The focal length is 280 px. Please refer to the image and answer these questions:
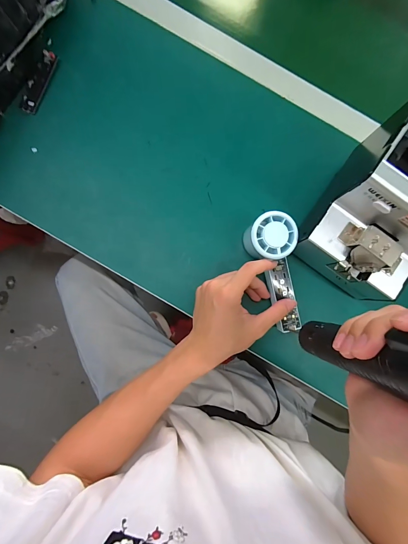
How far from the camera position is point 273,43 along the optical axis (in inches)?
20.74

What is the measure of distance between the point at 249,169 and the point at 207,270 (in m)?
0.162

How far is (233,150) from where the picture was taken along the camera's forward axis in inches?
16.18

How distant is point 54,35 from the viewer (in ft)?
1.336

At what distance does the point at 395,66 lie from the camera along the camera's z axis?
457 millimetres

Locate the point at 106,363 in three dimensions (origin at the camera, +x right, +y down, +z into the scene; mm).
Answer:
(-188, 177, 543)

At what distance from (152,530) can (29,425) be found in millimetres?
1103

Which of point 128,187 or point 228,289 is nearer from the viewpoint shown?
point 228,289

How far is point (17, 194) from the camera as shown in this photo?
38.8 centimetres

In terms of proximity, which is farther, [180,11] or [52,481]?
[180,11]

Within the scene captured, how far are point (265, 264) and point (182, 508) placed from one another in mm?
250

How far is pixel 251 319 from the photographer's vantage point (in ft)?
1.106

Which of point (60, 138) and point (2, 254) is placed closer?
point (60, 138)

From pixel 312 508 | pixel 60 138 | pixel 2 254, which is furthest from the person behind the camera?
pixel 2 254

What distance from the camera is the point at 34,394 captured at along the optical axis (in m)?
1.090

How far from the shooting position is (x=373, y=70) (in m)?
0.477

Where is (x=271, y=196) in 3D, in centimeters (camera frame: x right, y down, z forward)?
(9.8, -11.1, 41.2)

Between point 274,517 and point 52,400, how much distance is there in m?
1.068

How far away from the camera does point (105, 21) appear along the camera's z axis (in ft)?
1.371

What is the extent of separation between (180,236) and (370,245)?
236mm

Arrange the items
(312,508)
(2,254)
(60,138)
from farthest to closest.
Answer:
(2,254)
(60,138)
(312,508)

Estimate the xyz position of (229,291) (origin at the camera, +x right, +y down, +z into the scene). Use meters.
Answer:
(0.028, 0.022, 0.316)

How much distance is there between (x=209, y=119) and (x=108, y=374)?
1.574 ft
